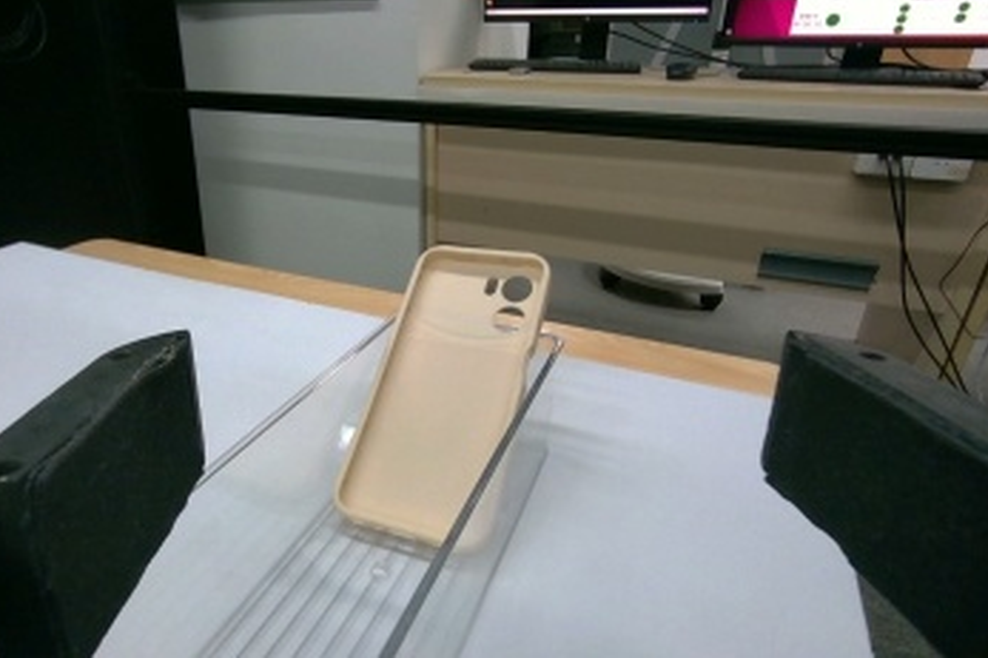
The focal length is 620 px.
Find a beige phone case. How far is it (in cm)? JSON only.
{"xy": [454, 366], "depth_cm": 33.7}
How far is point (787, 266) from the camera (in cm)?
131.9
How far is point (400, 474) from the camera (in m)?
0.31
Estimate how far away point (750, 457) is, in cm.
35.1
